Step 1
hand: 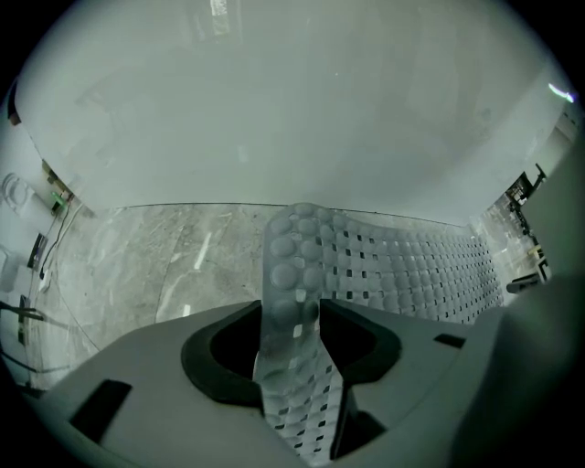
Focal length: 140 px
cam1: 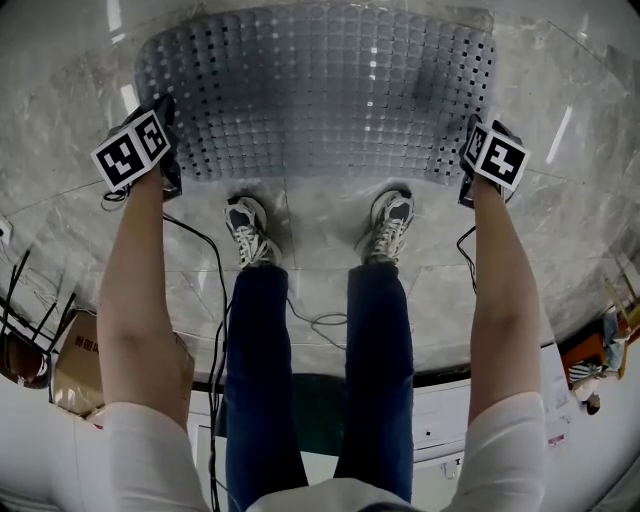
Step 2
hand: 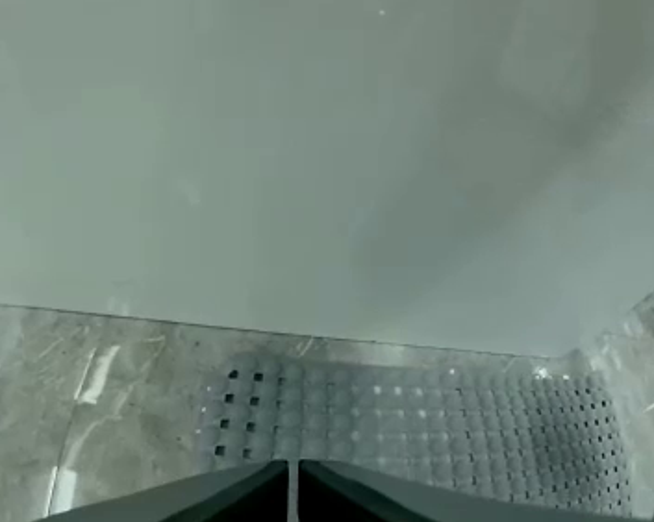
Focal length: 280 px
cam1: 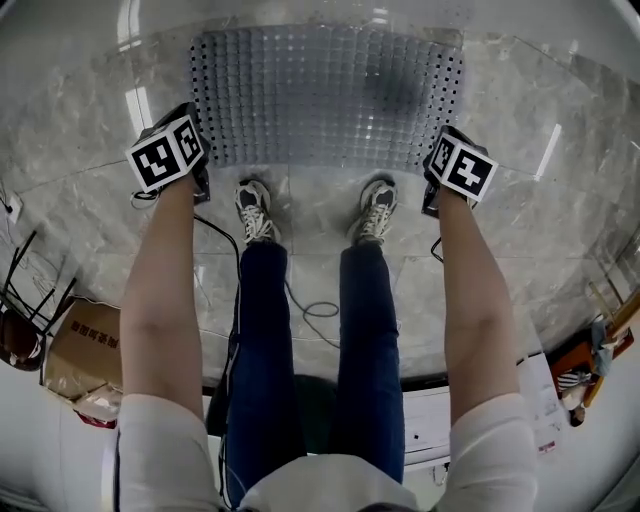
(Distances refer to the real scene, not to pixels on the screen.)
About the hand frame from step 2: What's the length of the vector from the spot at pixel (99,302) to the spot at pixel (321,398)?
Approximately 30.0 centimeters.

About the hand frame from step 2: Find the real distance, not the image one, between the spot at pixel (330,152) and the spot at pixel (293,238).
Around 8.4 centimeters.

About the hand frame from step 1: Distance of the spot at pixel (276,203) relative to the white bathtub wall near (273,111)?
Somewhere around 14.2 centimeters.

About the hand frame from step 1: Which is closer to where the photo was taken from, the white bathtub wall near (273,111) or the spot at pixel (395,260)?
Looks like the white bathtub wall near (273,111).

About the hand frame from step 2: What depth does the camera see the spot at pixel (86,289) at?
Approximately 26.7 centimeters.

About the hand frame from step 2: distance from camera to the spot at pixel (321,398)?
Around 28.0 centimeters.

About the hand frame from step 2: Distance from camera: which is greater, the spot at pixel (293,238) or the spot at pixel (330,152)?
The more distant is the spot at pixel (293,238).

